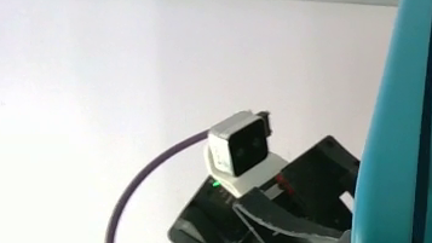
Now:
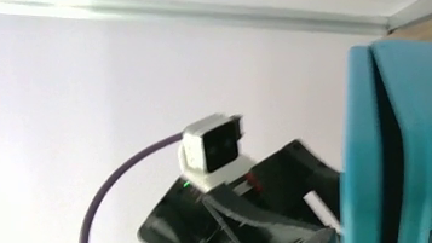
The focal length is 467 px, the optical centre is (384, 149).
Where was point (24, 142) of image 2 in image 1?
[82, 115]
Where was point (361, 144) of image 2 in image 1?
moved
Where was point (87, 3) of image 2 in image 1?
out of view
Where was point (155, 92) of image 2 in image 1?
[205, 66]
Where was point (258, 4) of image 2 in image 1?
out of view
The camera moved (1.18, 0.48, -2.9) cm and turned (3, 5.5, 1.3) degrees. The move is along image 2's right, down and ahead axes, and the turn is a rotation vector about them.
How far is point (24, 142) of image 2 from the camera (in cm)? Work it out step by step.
In image 1: (82, 115)
Lens distortion: too large to triangulate
Depth by eye ~ 71.7 cm
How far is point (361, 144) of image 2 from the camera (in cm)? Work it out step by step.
In image 1: it moved, so can't triangulate
Depth by eye ~ 17.0 cm
